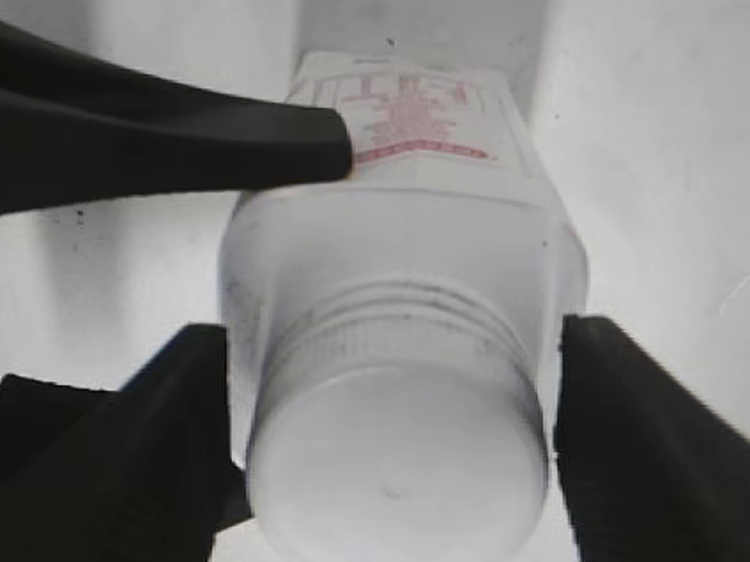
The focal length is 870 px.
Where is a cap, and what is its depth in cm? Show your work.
Location: (397, 474)
Opposite edges: (252, 446), (547, 463)
Span in pixels = sqrt((547 - 252)^2 + (463 - 446)^2) = 295 px
True span ≈ 3.7 cm
Distance from the camera = focal length * true span / span in pixels = 870 * 3.7 / 295 = 10.9 cm
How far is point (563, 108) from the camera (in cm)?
21.0
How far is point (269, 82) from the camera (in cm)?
21.2
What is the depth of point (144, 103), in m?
0.14
